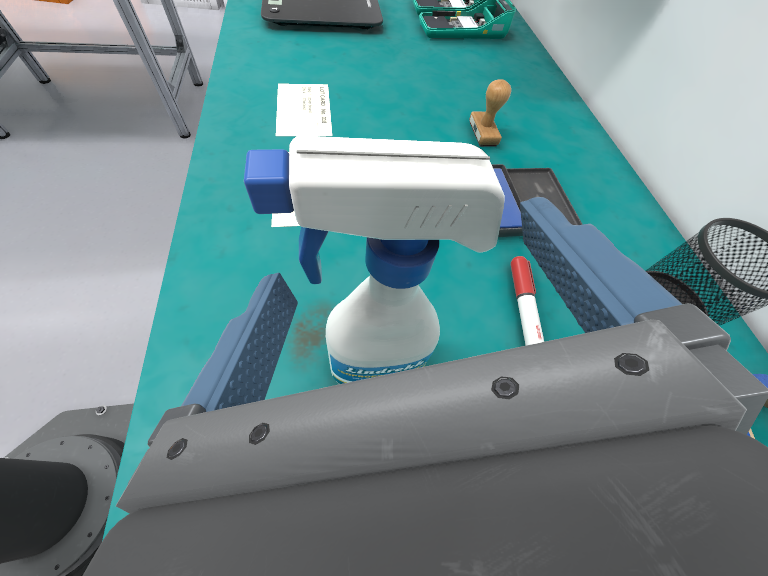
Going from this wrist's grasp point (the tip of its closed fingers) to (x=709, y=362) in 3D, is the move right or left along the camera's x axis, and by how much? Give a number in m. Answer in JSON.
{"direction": "right", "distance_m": 0.057}

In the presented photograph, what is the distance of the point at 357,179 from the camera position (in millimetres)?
105

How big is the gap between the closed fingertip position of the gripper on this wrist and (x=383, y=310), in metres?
0.039

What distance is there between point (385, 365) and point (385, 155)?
0.152m

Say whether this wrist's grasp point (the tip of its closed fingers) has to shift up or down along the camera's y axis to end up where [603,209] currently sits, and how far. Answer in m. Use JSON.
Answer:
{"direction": "up", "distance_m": 0.089}

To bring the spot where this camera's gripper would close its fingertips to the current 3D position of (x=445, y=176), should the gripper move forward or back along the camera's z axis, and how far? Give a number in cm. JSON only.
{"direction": "back", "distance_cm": 4.3}

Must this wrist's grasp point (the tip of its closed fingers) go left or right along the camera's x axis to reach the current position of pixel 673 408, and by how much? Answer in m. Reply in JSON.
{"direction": "right", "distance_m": 0.036}

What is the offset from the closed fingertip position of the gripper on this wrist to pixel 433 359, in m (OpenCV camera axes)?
(0.040, 0.081, 0.158)

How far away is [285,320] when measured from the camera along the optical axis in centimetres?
15.3

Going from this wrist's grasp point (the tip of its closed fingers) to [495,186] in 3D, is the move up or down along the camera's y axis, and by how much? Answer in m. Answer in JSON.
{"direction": "up", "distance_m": 0.021}

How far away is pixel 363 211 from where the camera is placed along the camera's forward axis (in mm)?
115

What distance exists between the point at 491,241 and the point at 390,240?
0.043 metres

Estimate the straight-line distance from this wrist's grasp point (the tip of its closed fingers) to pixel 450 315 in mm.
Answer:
197

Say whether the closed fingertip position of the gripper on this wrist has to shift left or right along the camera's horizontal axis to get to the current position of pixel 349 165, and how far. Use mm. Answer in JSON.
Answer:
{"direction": "left", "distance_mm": 17}

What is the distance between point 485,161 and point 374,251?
56 millimetres

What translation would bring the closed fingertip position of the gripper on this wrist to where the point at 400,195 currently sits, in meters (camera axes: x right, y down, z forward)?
(-0.001, -0.017, -0.043)

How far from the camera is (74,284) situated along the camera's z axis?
3.670ft

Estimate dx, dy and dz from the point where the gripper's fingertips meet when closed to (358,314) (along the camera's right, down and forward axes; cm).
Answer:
(-2.1, 3.0, 4.0)

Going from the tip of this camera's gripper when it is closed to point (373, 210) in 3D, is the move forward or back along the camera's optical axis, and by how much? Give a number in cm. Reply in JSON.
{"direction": "back", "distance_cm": 3.9}

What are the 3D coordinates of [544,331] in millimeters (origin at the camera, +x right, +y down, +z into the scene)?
(162, 44, 337)
